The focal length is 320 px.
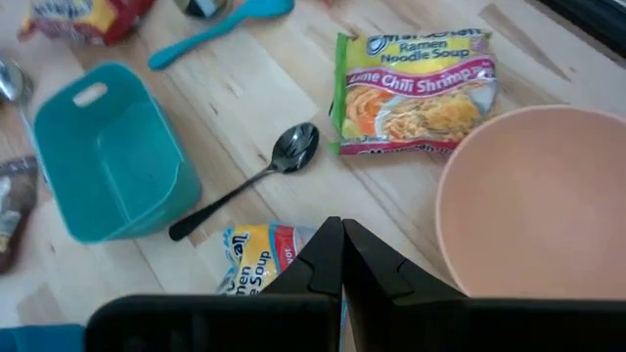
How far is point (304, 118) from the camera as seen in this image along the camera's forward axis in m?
0.312

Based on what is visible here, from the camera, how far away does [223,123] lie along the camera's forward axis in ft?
1.067

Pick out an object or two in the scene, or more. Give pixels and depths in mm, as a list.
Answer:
- teal rectangular plastic bin [108, 155]: 332 mm
- wide peach-coloured bowl [538, 204]: 241 mm
- black-handled metal spoon [256, 176]: 302 mm
- yellow-and-white noodle packet [256, 256]: 235 mm

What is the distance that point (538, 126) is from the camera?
21.7cm

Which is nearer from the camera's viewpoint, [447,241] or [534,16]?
[447,241]

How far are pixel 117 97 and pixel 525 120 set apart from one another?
1.190ft

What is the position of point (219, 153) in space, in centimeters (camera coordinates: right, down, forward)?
(-9.3, -2.4, 31.7)

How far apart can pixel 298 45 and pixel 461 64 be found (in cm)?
16.4

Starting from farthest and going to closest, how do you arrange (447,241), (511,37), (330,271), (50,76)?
(50,76) > (511,37) > (447,241) > (330,271)

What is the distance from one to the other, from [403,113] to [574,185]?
0.449 ft

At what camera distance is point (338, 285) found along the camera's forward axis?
0.063m

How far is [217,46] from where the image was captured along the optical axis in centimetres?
35.2

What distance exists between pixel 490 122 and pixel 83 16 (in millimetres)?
399

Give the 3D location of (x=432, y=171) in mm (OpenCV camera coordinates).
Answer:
(106, -5, 280)

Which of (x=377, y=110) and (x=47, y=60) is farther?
(x=47, y=60)

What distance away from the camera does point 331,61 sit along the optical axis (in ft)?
1.065

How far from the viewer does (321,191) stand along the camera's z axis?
0.954ft

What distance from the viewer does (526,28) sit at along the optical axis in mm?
301
